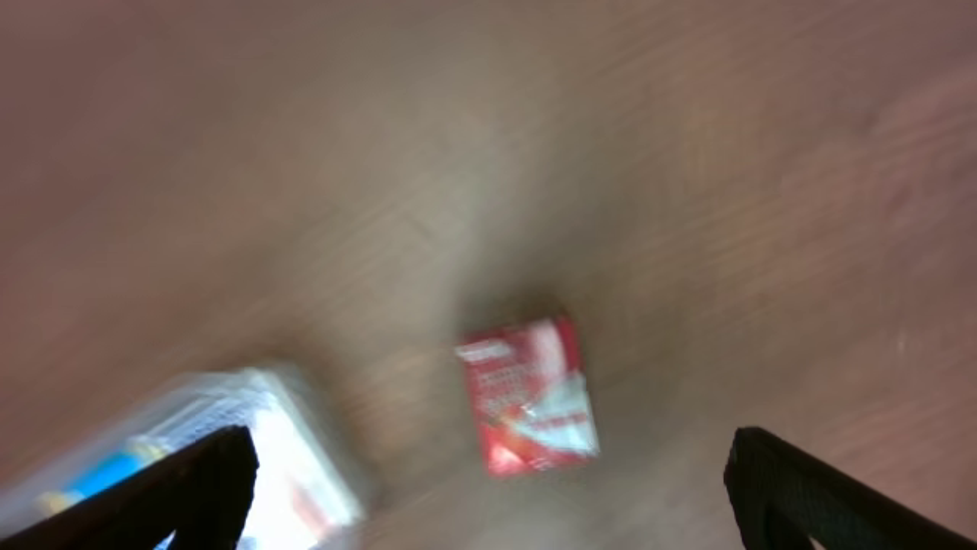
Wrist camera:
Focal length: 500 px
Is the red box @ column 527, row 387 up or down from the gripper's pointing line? Down.
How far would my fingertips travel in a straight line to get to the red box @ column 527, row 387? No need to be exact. ~22 cm.
